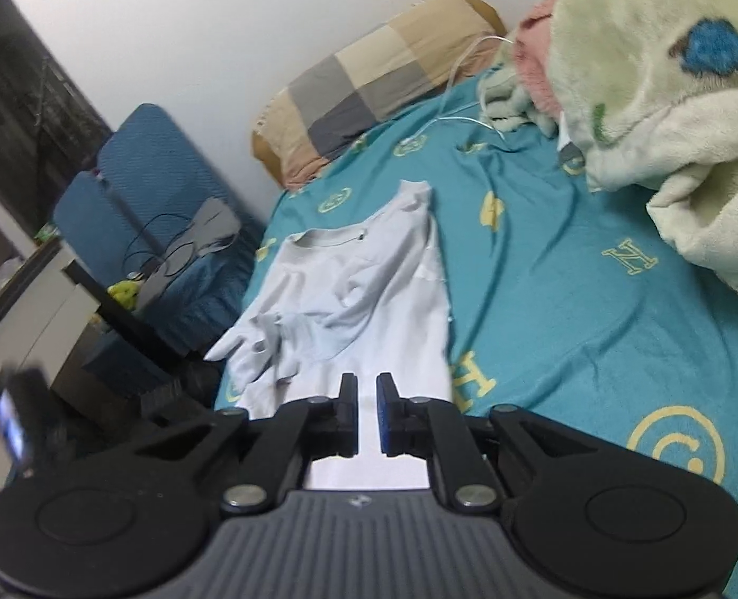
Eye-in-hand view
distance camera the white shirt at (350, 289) 43.5 centimetres or so.
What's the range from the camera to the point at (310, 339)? 41.6 centimetres or so.
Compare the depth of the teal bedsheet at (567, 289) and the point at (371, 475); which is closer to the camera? The point at (371, 475), by the look of it.
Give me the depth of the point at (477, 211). Roughly 46.3 centimetres from the viewpoint.
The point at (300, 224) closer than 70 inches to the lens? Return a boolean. True
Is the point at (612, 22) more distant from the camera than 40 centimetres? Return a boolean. False
